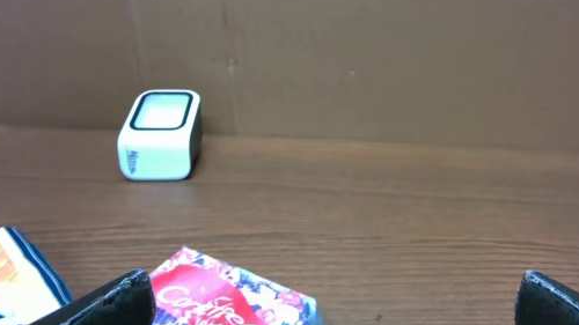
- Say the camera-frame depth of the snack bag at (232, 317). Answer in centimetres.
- ~23.0cm
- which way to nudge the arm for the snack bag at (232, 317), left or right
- left
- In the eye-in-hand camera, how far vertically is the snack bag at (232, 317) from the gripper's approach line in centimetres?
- down 11.6cm
